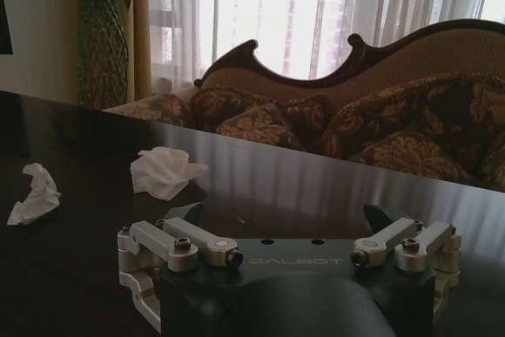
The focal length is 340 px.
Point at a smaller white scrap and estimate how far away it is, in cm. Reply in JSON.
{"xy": [31, 194], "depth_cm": 36.2}
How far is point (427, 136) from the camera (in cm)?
134.9
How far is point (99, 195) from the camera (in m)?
0.40
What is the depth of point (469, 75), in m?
1.31
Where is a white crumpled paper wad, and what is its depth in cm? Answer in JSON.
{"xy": [166, 172], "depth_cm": 42.4}
